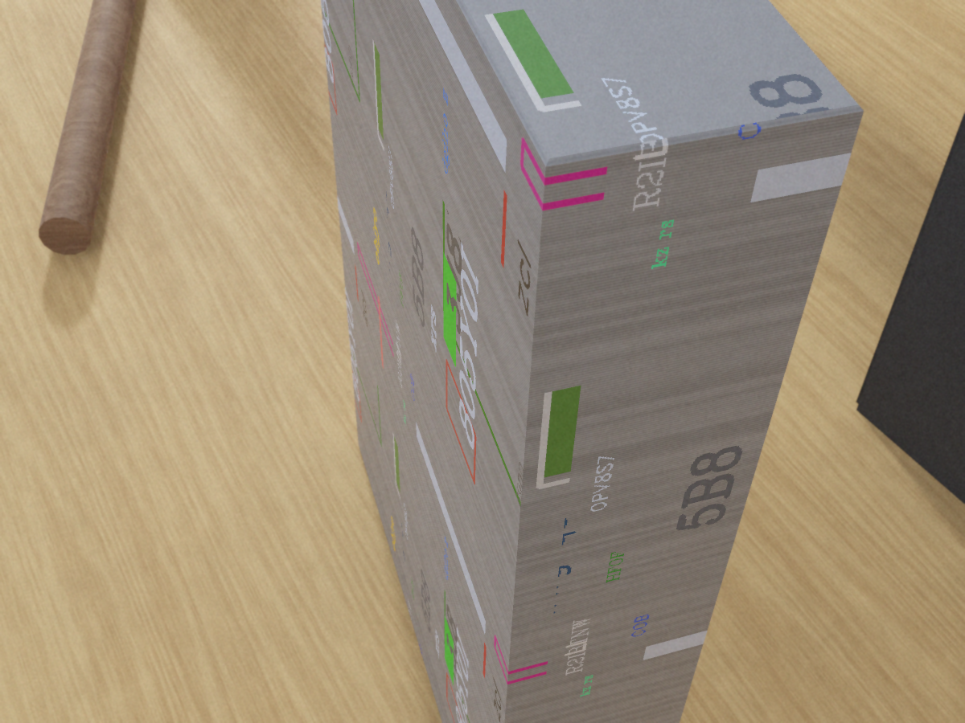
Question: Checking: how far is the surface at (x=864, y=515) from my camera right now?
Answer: approx. 20.3 inches

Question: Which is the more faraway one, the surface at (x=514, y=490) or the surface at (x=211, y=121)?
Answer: the surface at (x=211, y=121)

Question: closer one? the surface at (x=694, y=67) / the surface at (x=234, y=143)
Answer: the surface at (x=694, y=67)

